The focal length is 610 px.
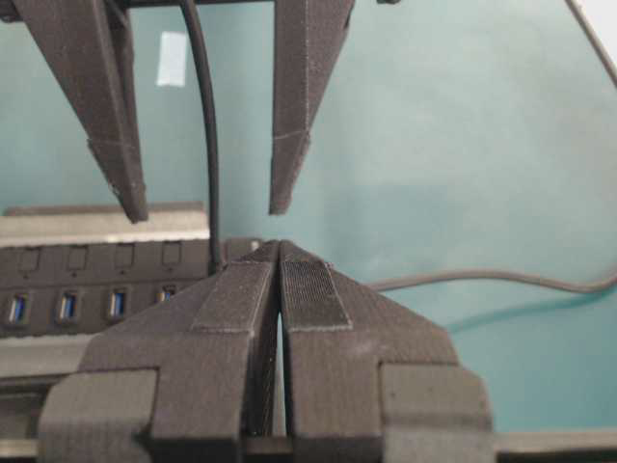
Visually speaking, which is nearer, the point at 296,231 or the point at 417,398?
the point at 417,398

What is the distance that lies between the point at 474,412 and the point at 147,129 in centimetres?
36.1

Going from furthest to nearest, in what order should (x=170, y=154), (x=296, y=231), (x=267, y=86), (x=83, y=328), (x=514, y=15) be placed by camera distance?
(x=514, y=15) → (x=267, y=86) → (x=170, y=154) → (x=296, y=231) → (x=83, y=328)

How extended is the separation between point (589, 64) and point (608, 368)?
0.870ft

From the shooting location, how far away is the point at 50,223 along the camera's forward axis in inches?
11.37

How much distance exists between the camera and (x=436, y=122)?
0.424m

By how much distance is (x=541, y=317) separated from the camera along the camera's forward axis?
334 millimetres

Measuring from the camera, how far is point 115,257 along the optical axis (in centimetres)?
27.7

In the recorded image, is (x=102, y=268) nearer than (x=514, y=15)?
Yes

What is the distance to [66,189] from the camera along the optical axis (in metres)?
0.366

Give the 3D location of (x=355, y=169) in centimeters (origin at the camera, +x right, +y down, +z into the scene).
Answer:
(3.7, -3.7, 39.2)

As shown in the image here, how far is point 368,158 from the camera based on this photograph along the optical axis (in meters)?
0.399

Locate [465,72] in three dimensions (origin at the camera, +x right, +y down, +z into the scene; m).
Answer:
(0.126, -0.116, 0.459)

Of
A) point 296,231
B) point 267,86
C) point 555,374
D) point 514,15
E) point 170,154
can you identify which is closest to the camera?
point 555,374

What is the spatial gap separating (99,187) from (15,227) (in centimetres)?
8.7

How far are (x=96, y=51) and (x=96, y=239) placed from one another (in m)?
0.159

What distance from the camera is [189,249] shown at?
28.2 cm

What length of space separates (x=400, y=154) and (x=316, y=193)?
67mm

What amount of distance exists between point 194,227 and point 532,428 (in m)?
0.190

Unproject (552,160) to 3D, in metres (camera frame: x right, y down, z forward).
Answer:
(0.171, -0.045, 0.409)

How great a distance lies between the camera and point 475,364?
0.314 meters

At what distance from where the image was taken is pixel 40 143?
388mm

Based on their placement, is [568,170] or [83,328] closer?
[83,328]
